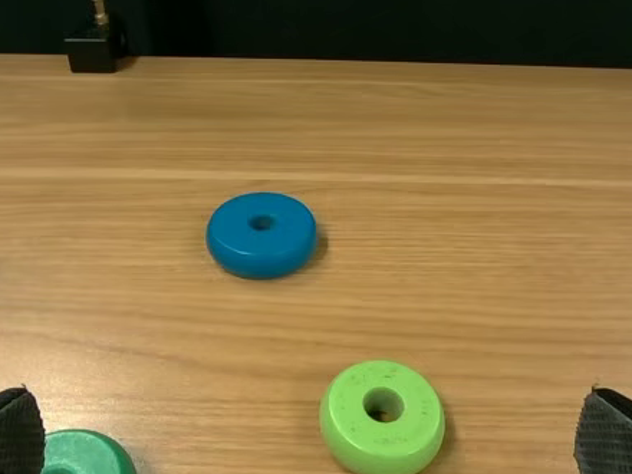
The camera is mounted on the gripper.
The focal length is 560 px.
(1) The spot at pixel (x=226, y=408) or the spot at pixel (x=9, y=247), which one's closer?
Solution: spot at pixel (x=226, y=408)
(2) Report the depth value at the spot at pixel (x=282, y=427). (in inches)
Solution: 10.1
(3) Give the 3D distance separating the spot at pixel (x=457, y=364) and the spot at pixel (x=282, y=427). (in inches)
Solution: 3.7
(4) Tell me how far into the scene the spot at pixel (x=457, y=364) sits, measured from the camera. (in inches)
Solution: 11.3
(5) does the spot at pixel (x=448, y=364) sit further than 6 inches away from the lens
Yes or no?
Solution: yes
